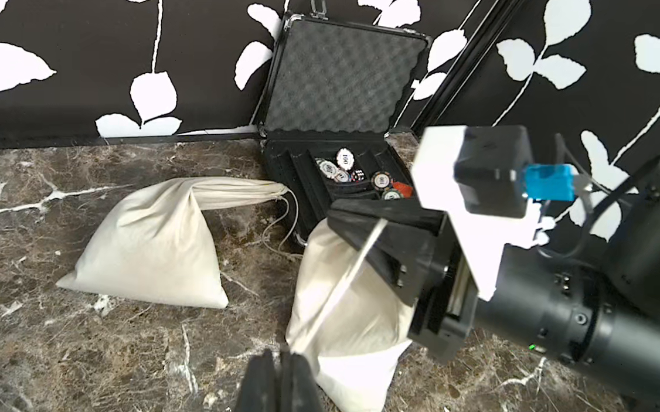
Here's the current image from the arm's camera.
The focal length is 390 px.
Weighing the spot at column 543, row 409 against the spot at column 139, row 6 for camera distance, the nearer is the spot at column 139, row 6.
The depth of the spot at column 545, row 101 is 81.0 cm.
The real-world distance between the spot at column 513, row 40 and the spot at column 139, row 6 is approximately 72.9 cm.
